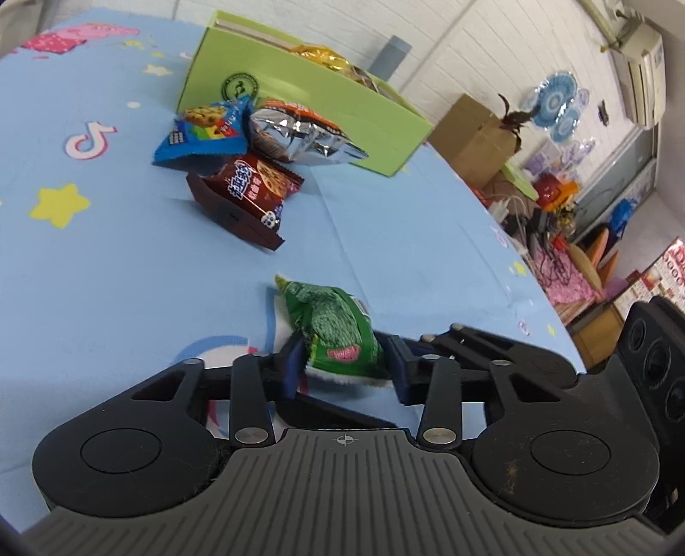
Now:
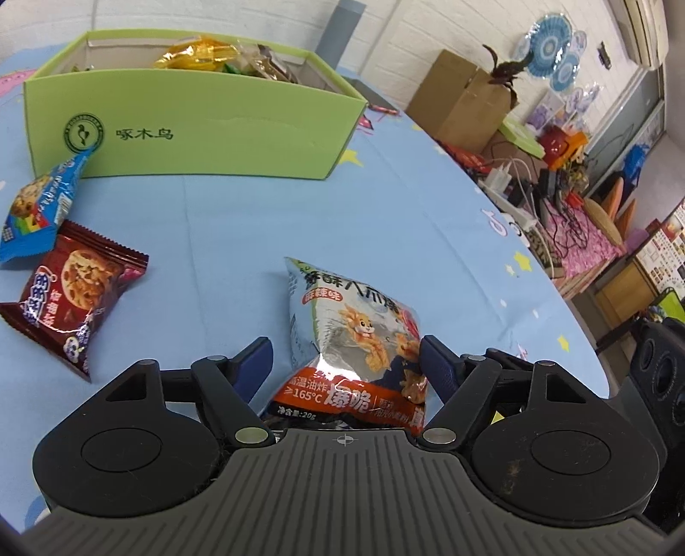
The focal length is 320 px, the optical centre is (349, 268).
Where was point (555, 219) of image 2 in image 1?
[541, 255]
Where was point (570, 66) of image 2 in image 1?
[571, 120]
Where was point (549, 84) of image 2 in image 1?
[550, 135]
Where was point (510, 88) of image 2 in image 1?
[516, 134]
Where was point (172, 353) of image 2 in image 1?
[320, 251]
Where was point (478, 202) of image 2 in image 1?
[487, 219]
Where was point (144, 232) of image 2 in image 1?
hidden
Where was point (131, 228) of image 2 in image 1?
hidden
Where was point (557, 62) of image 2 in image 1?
[559, 116]
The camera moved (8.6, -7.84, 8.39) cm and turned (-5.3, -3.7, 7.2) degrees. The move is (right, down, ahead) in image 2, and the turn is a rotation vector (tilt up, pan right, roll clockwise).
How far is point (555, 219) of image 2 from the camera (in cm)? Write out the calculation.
In image 1: (541, 255)
Lens distortion: too large to triangulate
Depth ≈ 100.6 cm
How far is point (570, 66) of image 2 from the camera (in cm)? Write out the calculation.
In image 1: (571, 120)
Lens distortion: too large to triangulate
Depth ≈ 95.2 cm
